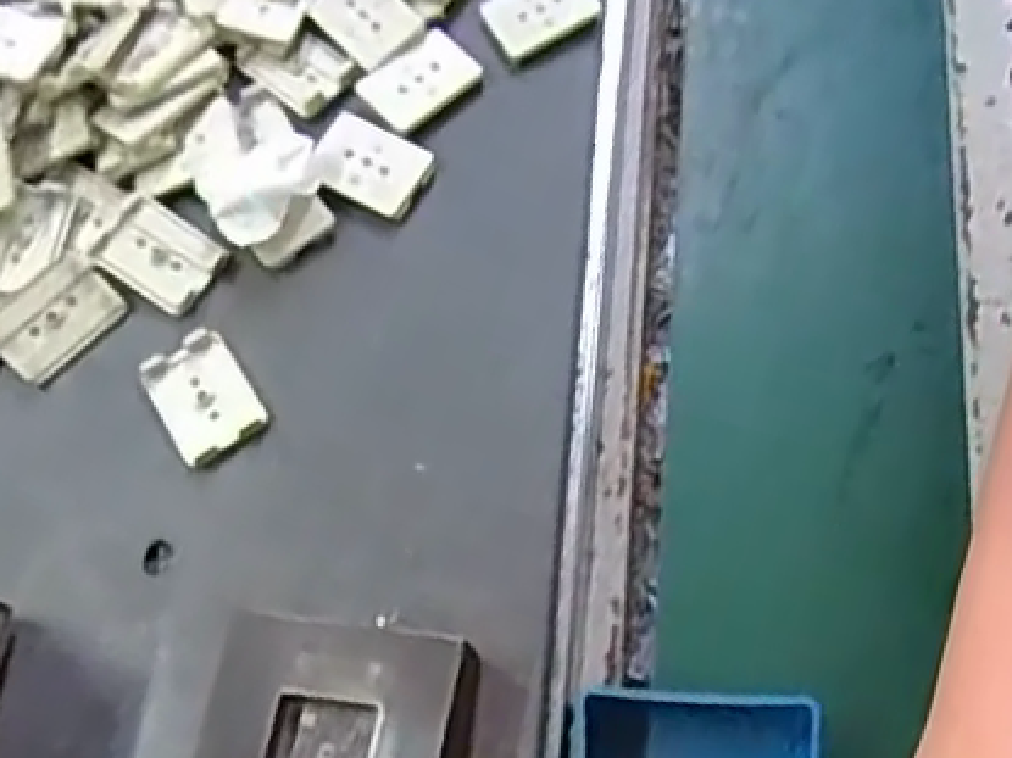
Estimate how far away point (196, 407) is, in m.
0.427
